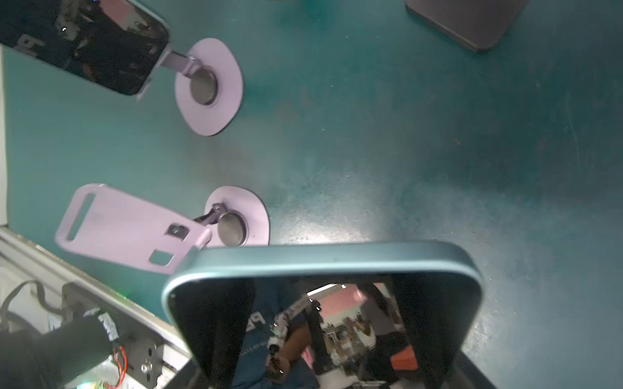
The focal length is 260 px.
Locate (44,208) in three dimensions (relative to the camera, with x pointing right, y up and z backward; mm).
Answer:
(-408, -21, -429)

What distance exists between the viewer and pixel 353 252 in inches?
2.11

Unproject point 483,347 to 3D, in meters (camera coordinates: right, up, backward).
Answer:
(0.128, -0.107, -0.183)

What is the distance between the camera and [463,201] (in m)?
0.180

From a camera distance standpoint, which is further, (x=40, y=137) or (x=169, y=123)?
(x=40, y=137)

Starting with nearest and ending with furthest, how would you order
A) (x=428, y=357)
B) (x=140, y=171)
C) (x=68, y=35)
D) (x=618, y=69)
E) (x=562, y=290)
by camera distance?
(x=428, y=357) < (x=618, y=69) < (x=562, y=290) < (x=68, y=35) < (x=140, y=171)

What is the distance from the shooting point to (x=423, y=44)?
7.15 inches

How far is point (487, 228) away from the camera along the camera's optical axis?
175mm

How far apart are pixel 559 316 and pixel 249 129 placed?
0.278m

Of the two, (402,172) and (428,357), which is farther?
(402,172)

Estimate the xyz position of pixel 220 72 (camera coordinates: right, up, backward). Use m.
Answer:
(-0.087, 0.111, -0.259)

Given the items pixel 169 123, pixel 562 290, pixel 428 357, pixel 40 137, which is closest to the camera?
pixel 428 357

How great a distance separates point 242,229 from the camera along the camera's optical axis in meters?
0.260

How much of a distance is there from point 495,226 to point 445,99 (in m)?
0.091

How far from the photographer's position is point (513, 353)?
175mm

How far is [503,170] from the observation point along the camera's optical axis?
0.168m

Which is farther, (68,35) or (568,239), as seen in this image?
(68,35)

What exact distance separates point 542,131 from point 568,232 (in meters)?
0.063

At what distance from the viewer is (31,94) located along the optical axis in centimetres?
41.0

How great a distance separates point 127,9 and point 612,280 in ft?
1.153

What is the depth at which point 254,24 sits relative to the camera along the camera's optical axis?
24.0 cm

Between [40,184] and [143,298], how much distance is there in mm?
253

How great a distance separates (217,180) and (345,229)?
14.4 centimetres
